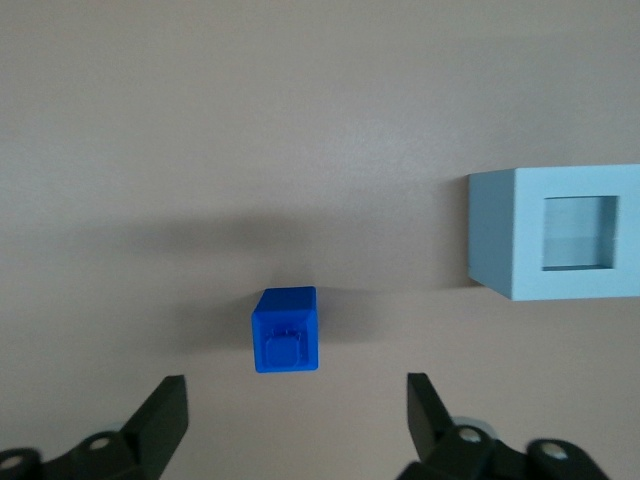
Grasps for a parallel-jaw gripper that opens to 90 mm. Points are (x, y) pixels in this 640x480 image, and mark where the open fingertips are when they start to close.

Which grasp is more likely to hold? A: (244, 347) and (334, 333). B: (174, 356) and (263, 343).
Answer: A

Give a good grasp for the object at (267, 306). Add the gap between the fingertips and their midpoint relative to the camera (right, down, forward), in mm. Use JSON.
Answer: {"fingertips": [[244, 331], [332, 326]], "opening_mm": 67, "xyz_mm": [-27, 67, 292]}

